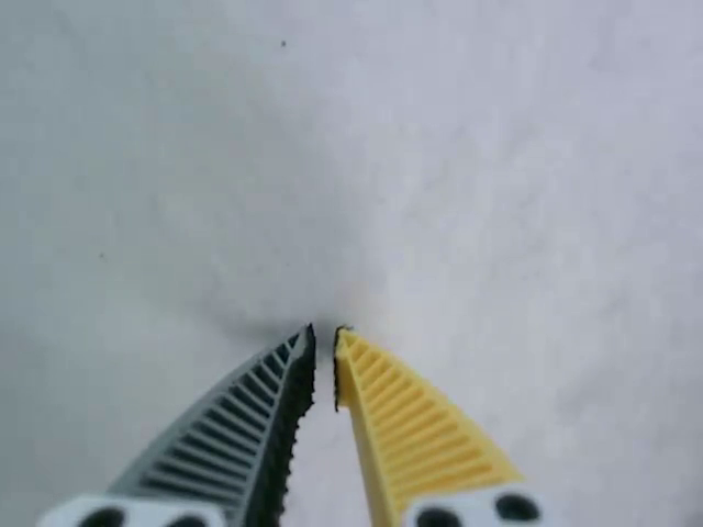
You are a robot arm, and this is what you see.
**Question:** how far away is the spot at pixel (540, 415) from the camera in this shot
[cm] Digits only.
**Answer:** 13.9

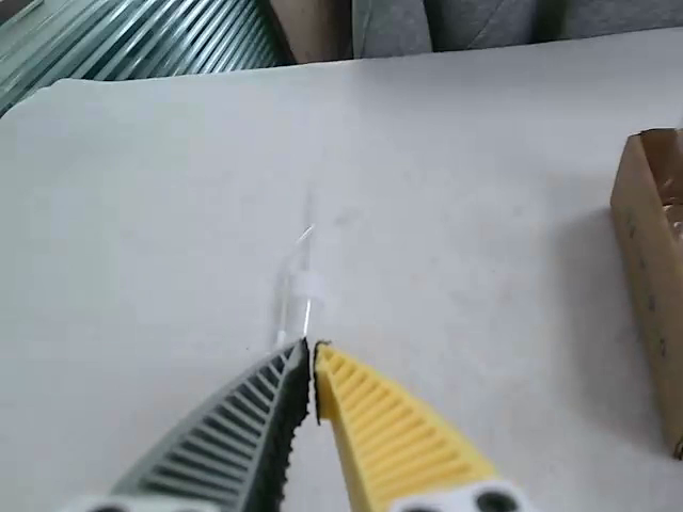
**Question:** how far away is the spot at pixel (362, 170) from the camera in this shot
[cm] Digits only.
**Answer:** 37.9

